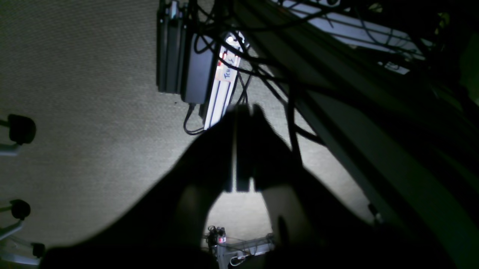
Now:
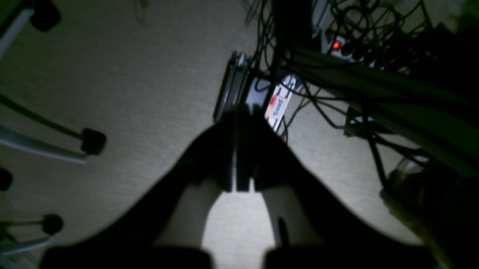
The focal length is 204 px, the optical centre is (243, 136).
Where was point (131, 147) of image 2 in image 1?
[69, 128]
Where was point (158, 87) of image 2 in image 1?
[74, 55]
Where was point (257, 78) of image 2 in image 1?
[196, 35]
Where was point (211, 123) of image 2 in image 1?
[156, 92]
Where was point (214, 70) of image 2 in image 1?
[141, 26]
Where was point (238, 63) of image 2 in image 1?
[171, 15]
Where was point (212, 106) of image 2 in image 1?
[153, 72]
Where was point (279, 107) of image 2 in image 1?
[230, 68]
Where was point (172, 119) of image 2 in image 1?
[106, 92]
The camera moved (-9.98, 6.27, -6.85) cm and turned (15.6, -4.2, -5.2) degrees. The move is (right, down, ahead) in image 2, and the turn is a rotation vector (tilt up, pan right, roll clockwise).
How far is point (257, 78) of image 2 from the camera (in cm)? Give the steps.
Same point in image 1: (196, 35)
Lens distortion: small
Corrected for the turn = (196, 35) rotated by (-15.6, 4.2, 5.2) degrees = (221, 95)
Shift in x = 221 - 257 = -36 px
Pixels from centre = 221 - 243 = -22 px
Depth = (focal length · move right - pixels from centre · move ahead) / shift = (204 · (-9.98) - (-22) · (-6.85)) / (-36) = (-2035.92 - 150.7) / (-36) = -2186.62 / (-36) = 60.7 cm
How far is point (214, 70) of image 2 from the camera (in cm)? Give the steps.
Same point in image 1: (141, 26)
Lens distortion: small
Corrected for the turn = (141, 26) rotated by (-15.6, 4.2, 5.2) degrees = (175, 85)
Shift in x = 175 - 214 = -39 px
Pixels from centre = 175 - 243 = -68 px
Depth = (focal length · move right - pixels from centre · move ahead) / shift = (204 · (-9.98) - (-68) · (-6.85)) / (-39) = (-2035.92 - 465.8) / (-39) = -2501.72 / (-39) = 64.1 cm
